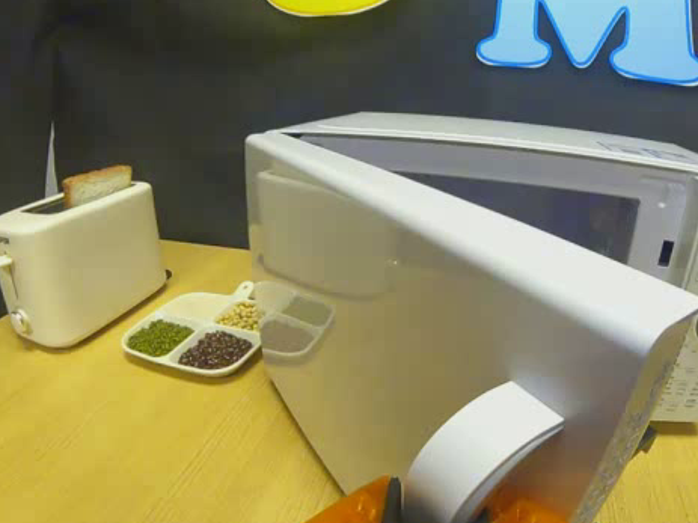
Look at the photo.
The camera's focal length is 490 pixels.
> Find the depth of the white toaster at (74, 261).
Approximately 484 millimetres.
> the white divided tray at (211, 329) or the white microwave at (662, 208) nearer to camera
The white microwave.
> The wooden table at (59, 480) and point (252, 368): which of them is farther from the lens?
Point (252, 368).
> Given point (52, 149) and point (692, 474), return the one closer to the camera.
Point (692, 474).
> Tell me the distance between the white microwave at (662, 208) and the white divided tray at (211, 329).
Approximately 466 millimetres.
